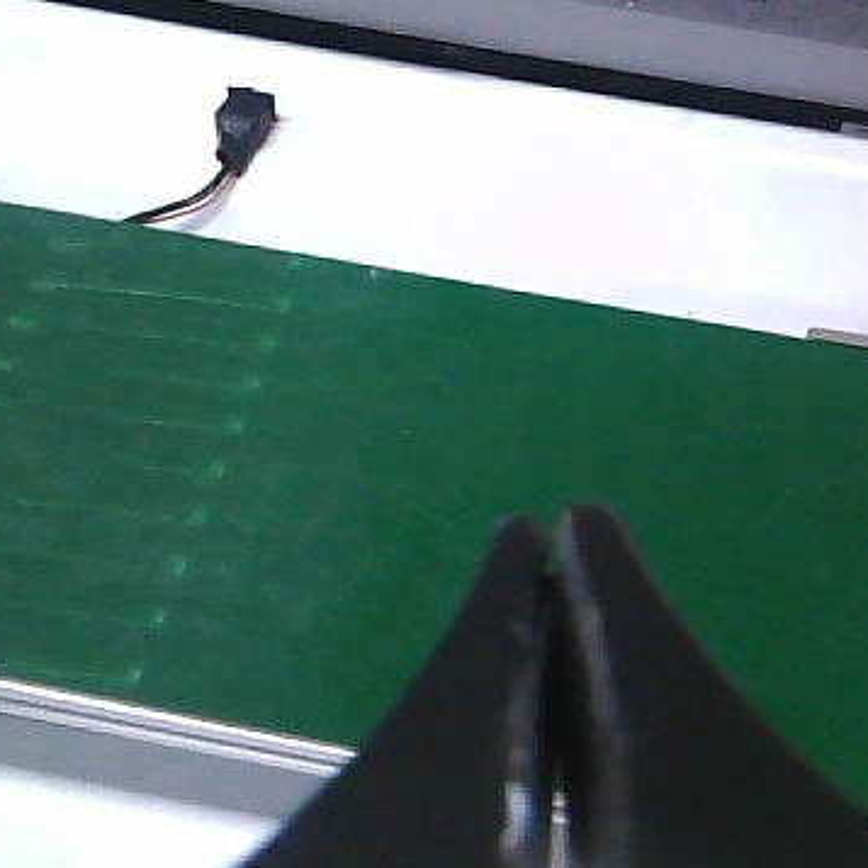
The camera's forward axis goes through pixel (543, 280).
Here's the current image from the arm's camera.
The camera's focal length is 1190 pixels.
How would the fingertips need to move, in cm along the camera axes x forward, y right, z down, to reach the small black connector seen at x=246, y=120? Give x, y, z.
(38.8, -12.8, -9.9)
